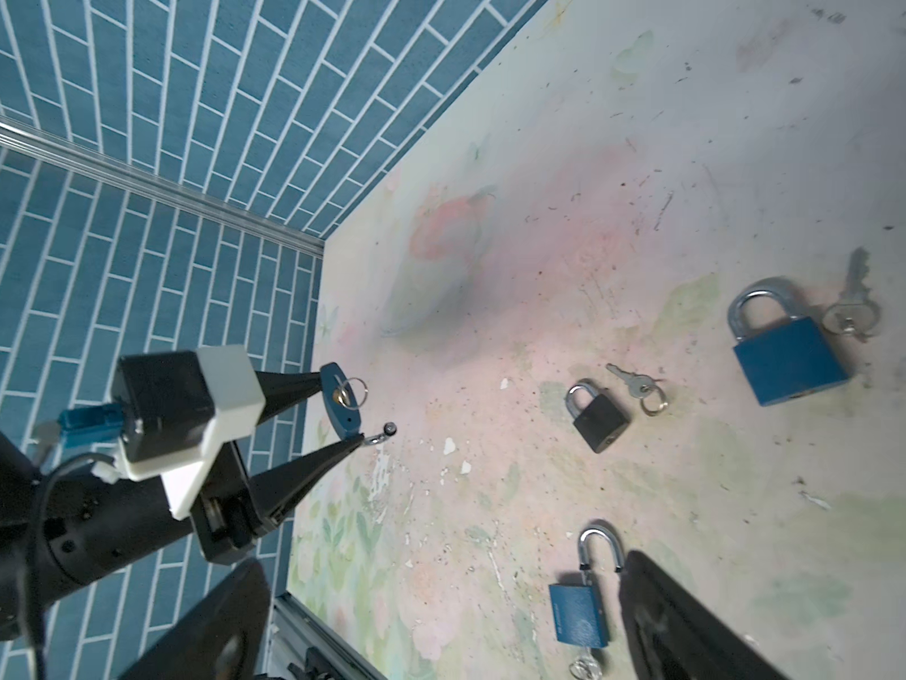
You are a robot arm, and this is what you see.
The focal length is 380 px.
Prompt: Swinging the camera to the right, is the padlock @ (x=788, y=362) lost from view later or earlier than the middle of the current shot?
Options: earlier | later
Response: later

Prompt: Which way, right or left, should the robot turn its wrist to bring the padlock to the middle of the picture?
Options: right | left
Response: right

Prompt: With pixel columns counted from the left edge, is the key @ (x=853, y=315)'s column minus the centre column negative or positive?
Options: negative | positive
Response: positive

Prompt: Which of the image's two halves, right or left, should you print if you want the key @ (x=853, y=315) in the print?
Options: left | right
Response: right

